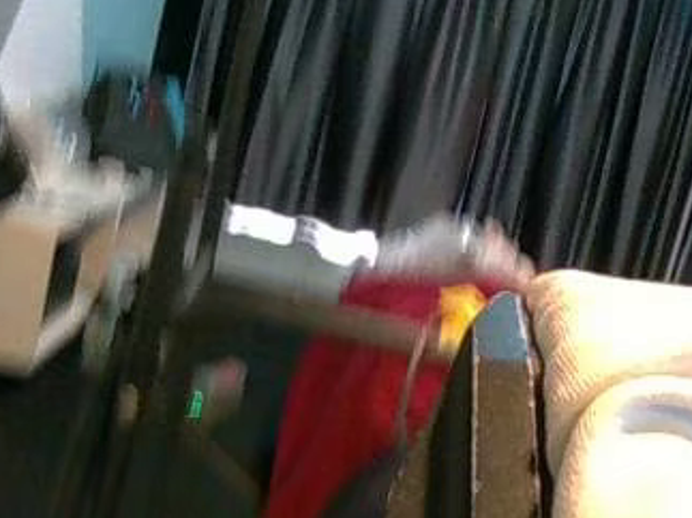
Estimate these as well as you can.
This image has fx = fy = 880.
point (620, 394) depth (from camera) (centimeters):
7
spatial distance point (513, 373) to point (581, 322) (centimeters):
1
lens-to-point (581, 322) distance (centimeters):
9
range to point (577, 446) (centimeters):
7
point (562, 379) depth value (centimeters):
8
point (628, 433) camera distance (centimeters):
7
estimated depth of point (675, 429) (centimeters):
7
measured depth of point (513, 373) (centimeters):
8
